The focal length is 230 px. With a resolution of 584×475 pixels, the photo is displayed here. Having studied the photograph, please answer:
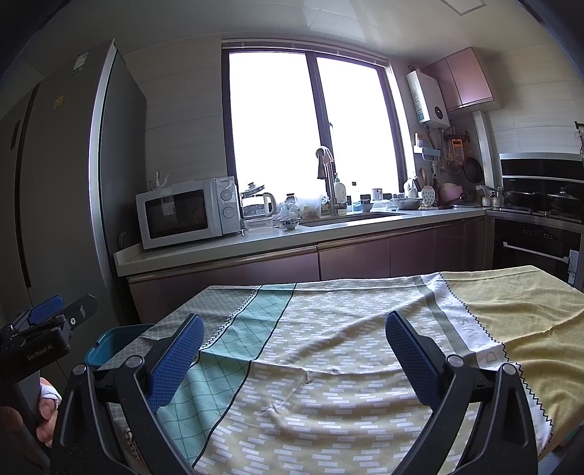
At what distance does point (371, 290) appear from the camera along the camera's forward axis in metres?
0.458

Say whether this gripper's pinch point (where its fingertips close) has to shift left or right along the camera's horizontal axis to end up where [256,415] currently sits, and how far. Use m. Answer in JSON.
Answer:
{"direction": "left", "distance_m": 0.039}

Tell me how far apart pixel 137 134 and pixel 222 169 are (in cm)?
57.8

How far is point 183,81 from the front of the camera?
1.005m

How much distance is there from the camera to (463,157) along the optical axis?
5.076 feet

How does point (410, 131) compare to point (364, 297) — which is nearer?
point (364, 297)

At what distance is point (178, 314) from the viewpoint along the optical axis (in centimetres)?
42.9

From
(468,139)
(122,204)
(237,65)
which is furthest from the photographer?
(468,139)

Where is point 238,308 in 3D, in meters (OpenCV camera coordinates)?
(-0.114, 0.114, 0.445)

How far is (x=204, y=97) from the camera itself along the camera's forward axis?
108.3 centimetres

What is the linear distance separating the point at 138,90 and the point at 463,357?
5.367 ft

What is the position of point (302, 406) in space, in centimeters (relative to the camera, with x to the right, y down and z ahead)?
(0.9, 16.1, 19.7)

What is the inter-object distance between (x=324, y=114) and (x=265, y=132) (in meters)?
0.481

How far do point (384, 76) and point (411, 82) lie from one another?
27.9 cm

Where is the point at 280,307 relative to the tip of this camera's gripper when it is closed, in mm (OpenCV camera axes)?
(-26, 71, 310)

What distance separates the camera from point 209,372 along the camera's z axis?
0.259 m

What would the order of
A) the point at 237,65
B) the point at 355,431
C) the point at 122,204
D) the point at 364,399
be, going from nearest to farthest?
the point at 355,431 < the point at 364,399 < the point at 122,204 < the point at 237,65

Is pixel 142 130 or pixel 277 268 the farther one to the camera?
pixel 142 130

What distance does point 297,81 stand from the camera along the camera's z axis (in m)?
1.338

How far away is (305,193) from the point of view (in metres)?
1.349

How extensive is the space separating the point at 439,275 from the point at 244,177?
4.149 feet

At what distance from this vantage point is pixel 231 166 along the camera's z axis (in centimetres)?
128.6

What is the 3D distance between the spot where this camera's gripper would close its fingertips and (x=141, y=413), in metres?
0.100

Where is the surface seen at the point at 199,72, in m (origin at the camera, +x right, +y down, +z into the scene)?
(-0.620, -1.200, 1.021)

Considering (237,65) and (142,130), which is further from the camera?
(237,65)

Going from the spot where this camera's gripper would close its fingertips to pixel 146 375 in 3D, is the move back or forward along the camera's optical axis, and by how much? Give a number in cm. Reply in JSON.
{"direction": "back", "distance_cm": 7.0}

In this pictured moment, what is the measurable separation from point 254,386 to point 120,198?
3.090 ft
